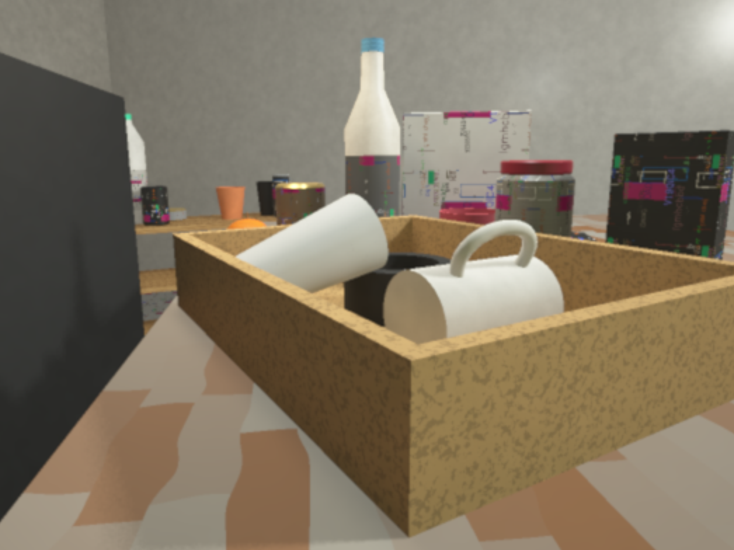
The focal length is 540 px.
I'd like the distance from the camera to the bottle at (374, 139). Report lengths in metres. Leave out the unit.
0.711
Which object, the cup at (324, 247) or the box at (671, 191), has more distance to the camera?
box
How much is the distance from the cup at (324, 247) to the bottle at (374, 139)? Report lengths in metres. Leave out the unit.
0.336
